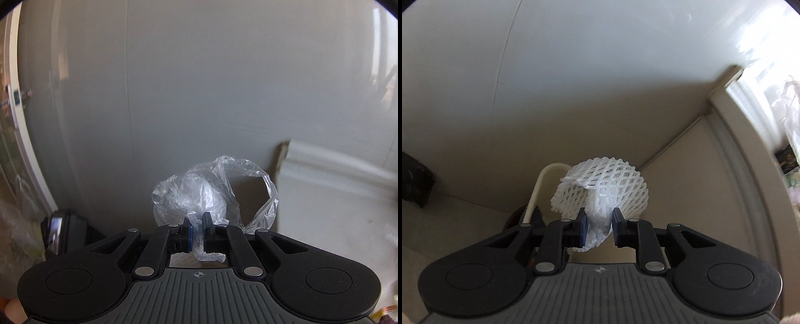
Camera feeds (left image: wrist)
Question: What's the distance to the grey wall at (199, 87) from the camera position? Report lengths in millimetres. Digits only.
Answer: 300

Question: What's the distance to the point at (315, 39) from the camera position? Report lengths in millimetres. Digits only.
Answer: 192

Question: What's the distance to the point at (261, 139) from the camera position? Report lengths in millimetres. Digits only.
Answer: 317

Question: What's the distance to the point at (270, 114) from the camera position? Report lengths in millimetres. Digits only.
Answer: 288

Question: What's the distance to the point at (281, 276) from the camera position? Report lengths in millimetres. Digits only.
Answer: 51

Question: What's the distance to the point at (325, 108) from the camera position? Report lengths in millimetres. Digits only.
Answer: 246

